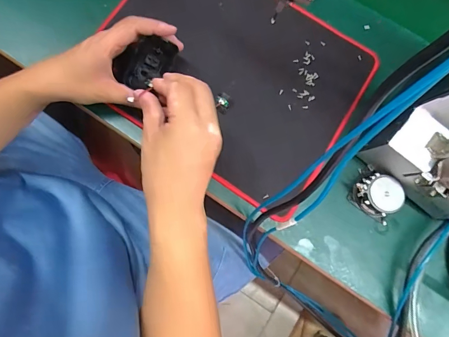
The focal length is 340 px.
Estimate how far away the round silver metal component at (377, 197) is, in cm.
42.0
